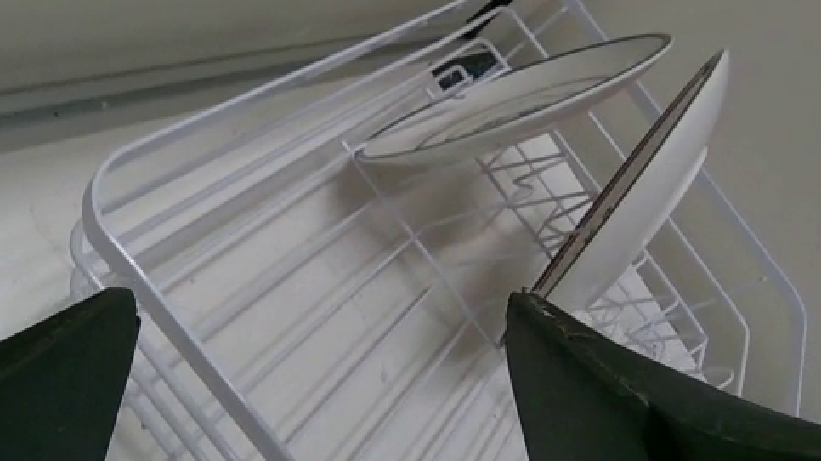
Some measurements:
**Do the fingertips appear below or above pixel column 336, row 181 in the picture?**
below

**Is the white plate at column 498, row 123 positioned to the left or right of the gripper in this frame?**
right

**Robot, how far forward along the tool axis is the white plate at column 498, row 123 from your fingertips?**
about 0.169 metres

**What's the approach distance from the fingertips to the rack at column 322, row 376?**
about 0.077 metres

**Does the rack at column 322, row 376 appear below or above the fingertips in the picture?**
below

